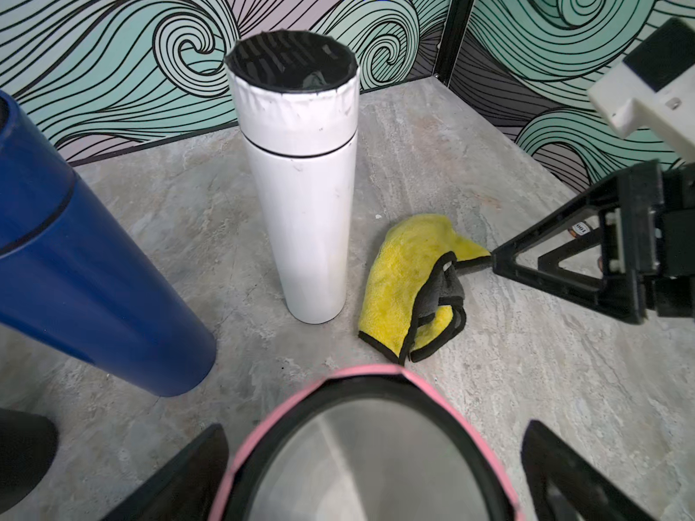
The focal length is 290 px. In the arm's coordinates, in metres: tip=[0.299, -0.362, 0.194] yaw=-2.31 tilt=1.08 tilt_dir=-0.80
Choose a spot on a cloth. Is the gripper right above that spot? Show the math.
Cloth: at (413, 315)
Going straight down, the gripper lands at: (350, 463)
Gap right in the image ≈ 0.055 m
Gap up in the image ≈ 0.112 m
Image right, in the arm's axes = (cos(yaw), sin(yaw)) = (cos(-2.31), sin(-2.31)) = (-0.674, -0.739)
Image up, in the arm's axes = (-sin(yaw), cos(yaw)) = (0.739, -0.674)
Move = gap right × image right + gap up × image up = 0.055 × (-0.674, -0.739) + 0.112 × (0.739, -0.674) = (0.046, -0.116) m
Goal = tip + move = (0.299, -0.362) + (0.046, -0.116) = (0.345, -0.478) m
Length of the move = √(0.046² + (-0.116)²) = 0.125 m
Lined up (within 0.02 m)? 0.125 ≥ 0.02, so no
